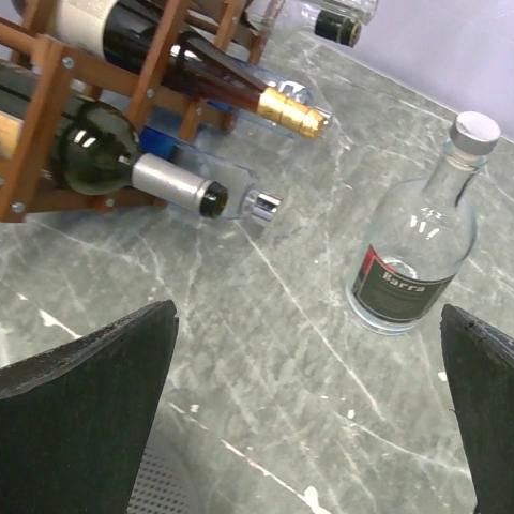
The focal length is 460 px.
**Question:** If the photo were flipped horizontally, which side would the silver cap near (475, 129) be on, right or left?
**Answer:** left

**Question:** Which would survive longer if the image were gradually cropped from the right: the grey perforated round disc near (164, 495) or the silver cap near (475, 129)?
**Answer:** the grey perforated round disc

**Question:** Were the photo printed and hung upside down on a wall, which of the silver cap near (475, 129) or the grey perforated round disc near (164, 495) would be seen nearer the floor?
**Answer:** the silver cap

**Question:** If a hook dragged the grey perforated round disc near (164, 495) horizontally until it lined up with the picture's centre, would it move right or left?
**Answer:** right

